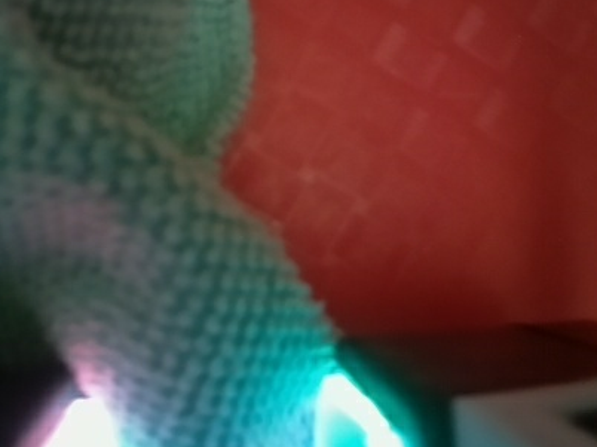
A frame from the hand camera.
Tell me the distance from the viewpoint to the point at x=401, y=155. Reply in plain English. The point at x=401, y=155 is at a depth of 8.6 cm.
What is the distance between the camera and the point at x=302, y=67? Reply in plain English. The distance between the lens and the point at x=302, y=67 is 8.1 cm.
I'd like the distance from the camera to the point at x=455, y=27. Reply in plain English. The camera is separated from the point at x=455, y=27 by 8.7 cm.
What's the depth of the point at x=475, y=232 in this frame? Reply in plain English. Looking through the camera, the point at x=475, y=232 is about 8.9 cm away.
Less than 20 cm between the lens and the point at x=446, y=150? Reply YES or NO. YES.
Distance between the point at x=446, y=150 and the point at x=302, y=67 please
Reply in plain English. A straight line from the point at x=446, y=150 to the point at x=302, y=67 would be 2.8 cm long.
Is the separation between the point at x=447, y=150 and the camera under 5.1 cm? Reply YES or NO. NO.
